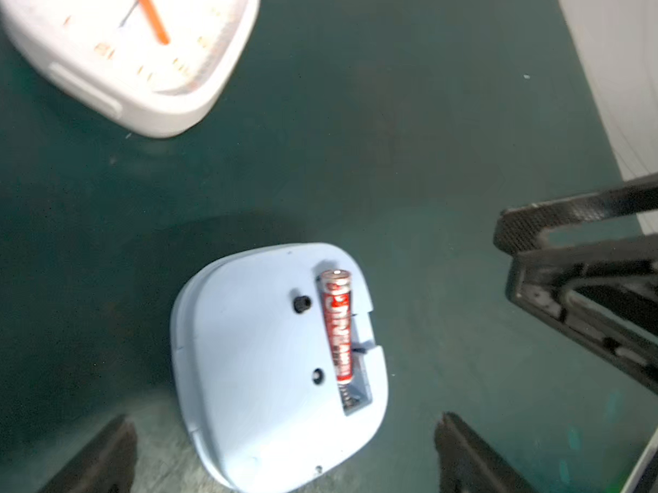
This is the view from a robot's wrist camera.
the blue alarm at [259, 370] observed depth (millimeters) ... 136
d(the surface at [452, 202], the blue alarm at [259, 370]) (millimeters) ... 207
closest between the surface at [64, 263] and the surface at [224, 113] ... surface at [64, 263]
the surface at [372, 472] distance from viewpoint (millimeters) ... 203
line length the surface at [614, 59] to the surface at [224, 113] (millimeters) ... 574
shallower of the surface at [195, 4] and the surface at [614, 59] ... surface at [195, 4]
